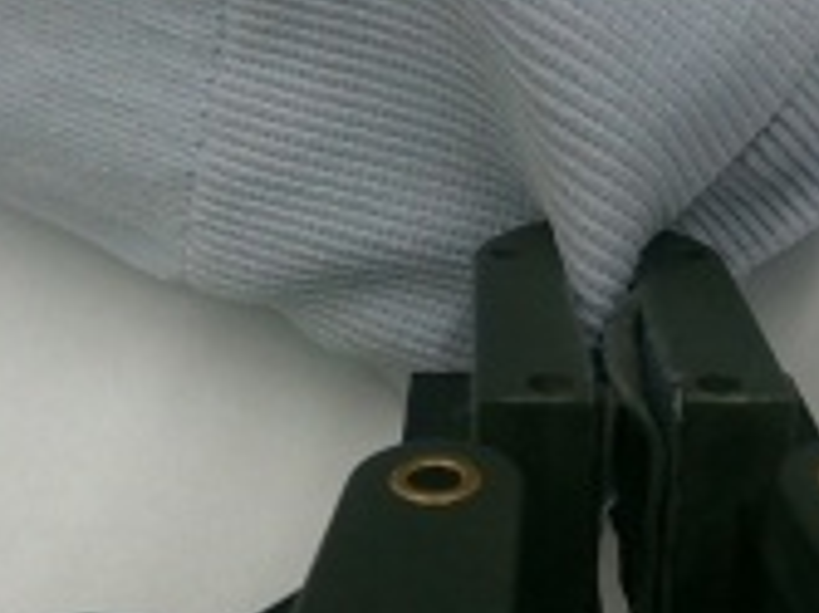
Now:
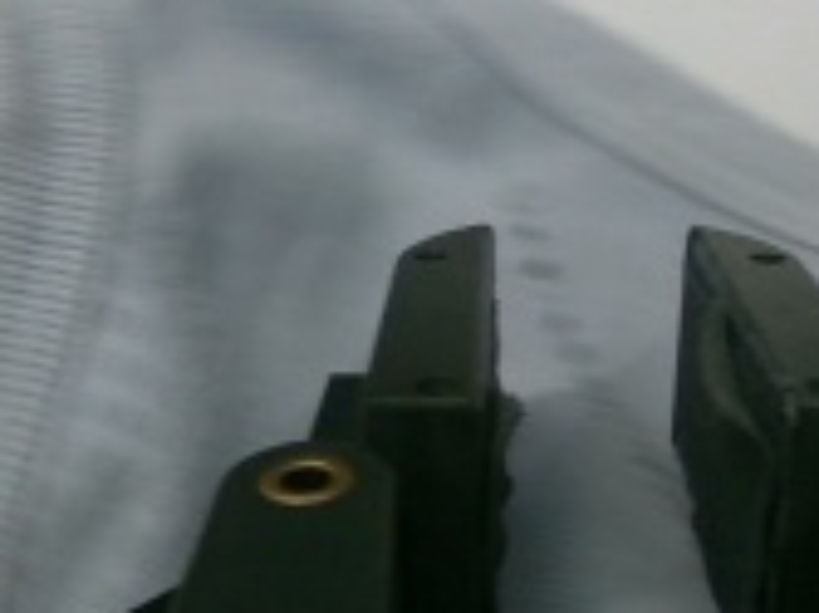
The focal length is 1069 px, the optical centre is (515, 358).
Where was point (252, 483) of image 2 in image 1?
on the gripper
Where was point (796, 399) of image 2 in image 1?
on the gripper
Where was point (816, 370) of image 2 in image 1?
on the gripper
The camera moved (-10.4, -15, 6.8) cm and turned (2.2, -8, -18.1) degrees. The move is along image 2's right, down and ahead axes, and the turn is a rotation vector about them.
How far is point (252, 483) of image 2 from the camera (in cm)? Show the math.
In image 1: it moves with the camera, so can't triangulate
Depth by eye ≈ 7.5 cm
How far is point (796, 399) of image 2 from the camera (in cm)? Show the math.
In image 1: it moves with the camera, so can't triangulate
Depth by eye ≈ 8.0 cm
